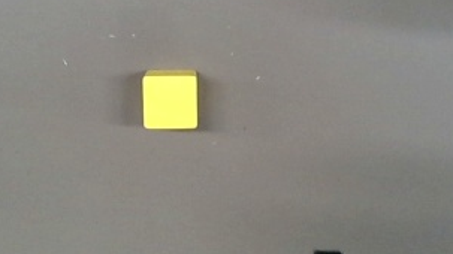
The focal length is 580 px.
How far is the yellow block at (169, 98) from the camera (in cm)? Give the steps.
Actual span ≈ 5.4 cm
Opposite edges: (169, 70), (169, 129)
Span in pixels = 129 - 70 = 59 px
Distance from the camera = focal length × actual span / span in pixels = 580 × 5.4 / 59 = 53.1 cm
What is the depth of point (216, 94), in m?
0.58
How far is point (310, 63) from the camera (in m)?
0.58
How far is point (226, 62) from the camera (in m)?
0.58
